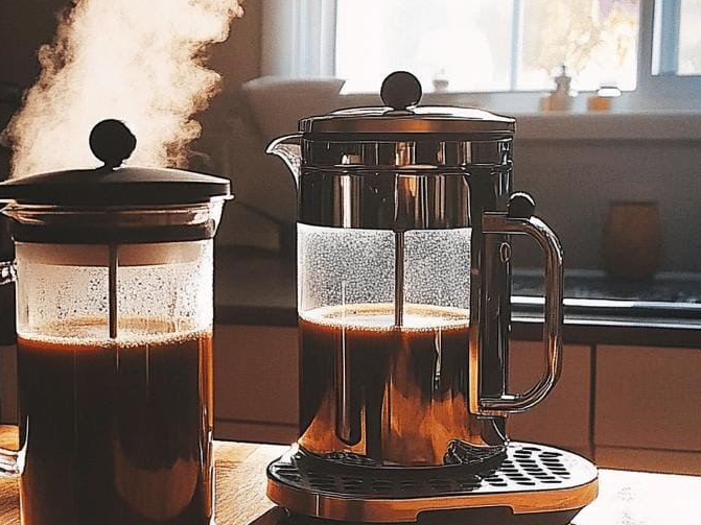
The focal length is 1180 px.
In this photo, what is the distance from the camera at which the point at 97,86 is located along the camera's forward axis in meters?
1.19

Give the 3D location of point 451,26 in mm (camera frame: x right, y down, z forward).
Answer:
(234, -551, 2816)

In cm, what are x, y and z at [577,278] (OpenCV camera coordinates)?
(45, 3, 244)

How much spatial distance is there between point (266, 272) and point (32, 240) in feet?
5.53

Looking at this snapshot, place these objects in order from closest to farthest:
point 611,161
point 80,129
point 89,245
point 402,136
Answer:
point 89,245, point 402,136, point 80,129, point 611,161

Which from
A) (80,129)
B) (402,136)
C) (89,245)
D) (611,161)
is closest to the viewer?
(89,245)

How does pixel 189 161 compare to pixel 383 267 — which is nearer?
pixel 383 267

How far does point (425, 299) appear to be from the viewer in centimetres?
86

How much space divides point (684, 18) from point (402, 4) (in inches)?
25.0

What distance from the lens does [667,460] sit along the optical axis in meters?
1.78

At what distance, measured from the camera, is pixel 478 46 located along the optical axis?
2.79 meters

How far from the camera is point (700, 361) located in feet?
5.80

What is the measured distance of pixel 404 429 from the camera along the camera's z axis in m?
0.85

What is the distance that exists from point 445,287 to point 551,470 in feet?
0.51

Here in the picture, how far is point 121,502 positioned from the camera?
680mm

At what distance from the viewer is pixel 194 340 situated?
706 millimetres

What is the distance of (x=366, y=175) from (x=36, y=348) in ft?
0.88

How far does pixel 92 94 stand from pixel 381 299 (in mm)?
464

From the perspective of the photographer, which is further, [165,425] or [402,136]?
[402,136]

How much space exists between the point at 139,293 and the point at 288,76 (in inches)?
81.8

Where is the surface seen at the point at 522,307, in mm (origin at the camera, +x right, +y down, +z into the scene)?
(271, 72, 1899)

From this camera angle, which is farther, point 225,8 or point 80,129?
point 225,8

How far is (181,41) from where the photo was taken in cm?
246
